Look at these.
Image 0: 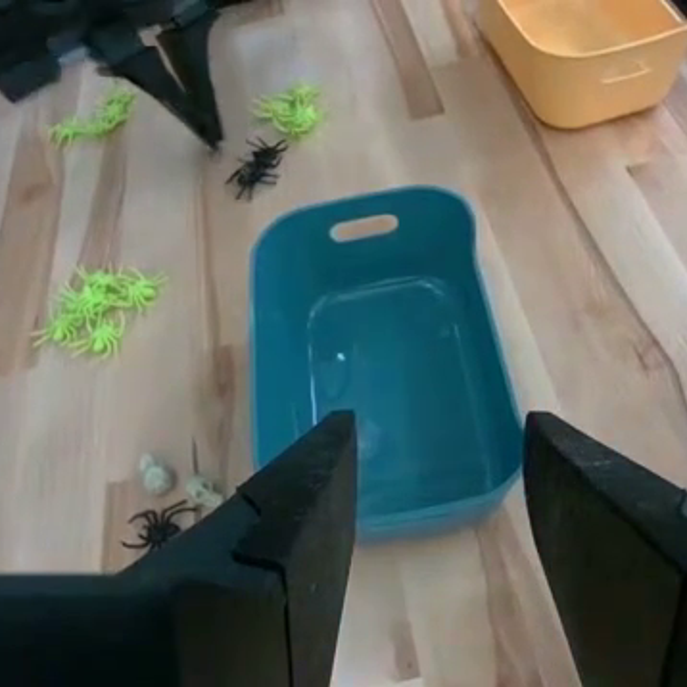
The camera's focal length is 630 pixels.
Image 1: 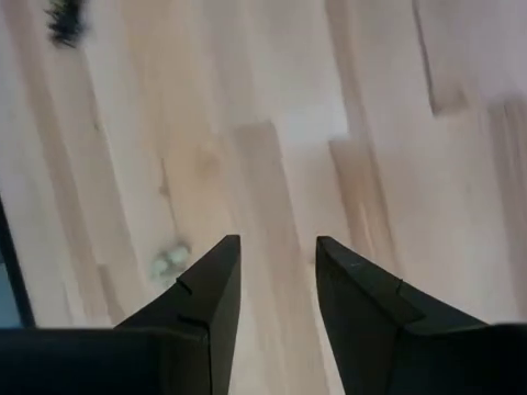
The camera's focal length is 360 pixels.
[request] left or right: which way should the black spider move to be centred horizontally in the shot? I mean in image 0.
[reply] Right.
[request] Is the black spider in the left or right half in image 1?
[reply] Left.
